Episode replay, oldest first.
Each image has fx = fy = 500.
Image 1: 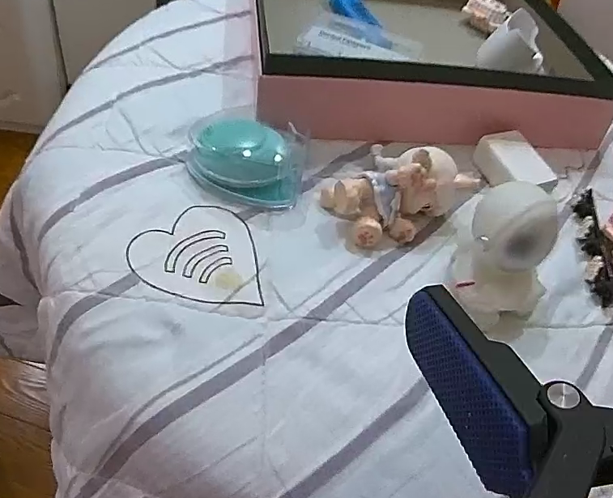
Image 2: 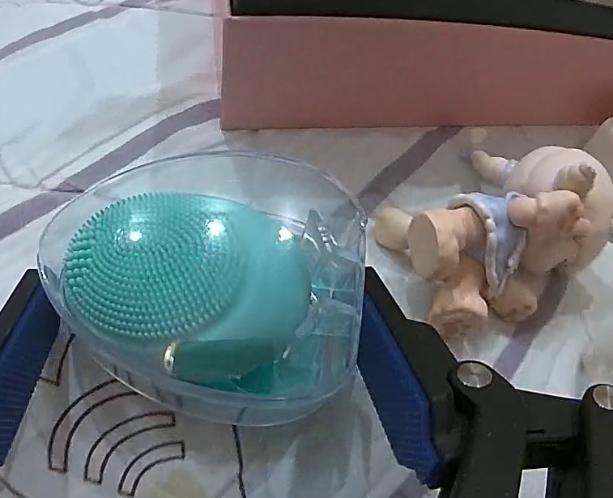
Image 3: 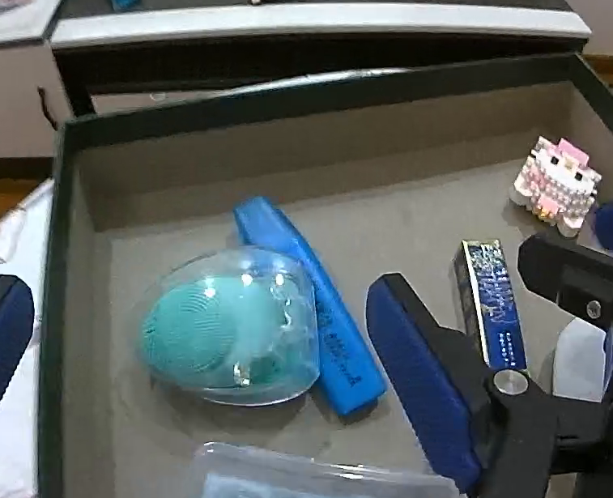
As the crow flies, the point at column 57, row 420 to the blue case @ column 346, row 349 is 107 mm.
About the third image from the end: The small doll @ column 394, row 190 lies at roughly 264 mm from the camera.
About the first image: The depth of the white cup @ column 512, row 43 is 340 mm.
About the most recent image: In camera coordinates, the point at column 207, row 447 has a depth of 151 mm.
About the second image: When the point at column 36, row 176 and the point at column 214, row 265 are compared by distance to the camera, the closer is the point at column 214, row 265.
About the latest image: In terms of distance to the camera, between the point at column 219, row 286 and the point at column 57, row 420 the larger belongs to the point at column 219, row 286.
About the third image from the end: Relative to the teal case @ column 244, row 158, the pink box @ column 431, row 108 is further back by 43 mm.
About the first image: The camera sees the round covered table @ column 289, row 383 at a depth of 213 mm.
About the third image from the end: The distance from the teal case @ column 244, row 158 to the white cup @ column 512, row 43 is 235 mm.
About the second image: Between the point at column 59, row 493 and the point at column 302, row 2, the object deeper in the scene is the point at column 302, row 2.
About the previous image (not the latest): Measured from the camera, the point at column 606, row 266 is 161 mm away.
